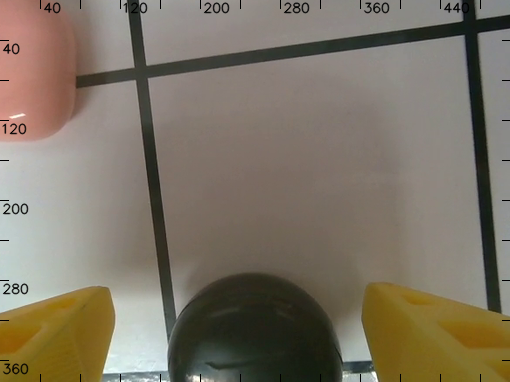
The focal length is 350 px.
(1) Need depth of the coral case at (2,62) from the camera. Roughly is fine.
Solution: Seen from the camera, the coral case at (2,62) lies at a depth of 93 mm.
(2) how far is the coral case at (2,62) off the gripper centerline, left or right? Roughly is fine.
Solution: With respect to the gripper tips, the lateral displacement of the coral case at (2,62) is 64 mm left.
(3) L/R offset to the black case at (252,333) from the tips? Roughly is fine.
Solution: The lateral shift required before the jaws line up with the black case at (252,333) is 4 mm right.
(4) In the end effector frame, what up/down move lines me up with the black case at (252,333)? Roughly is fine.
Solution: In the eye-in-hand camera, the up/down gap between the gripper's aim and the black case at (252,333) is 8 mm down.
